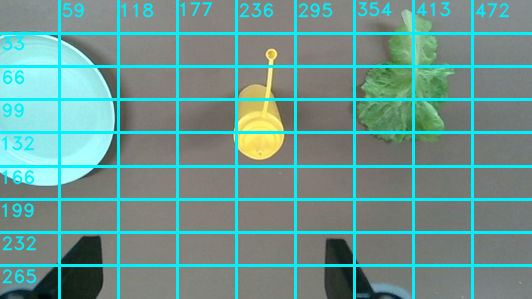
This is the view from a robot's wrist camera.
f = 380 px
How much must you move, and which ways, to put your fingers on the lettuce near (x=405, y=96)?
right 215 millimetres / up 40 millimetres / forward 308 millimetres
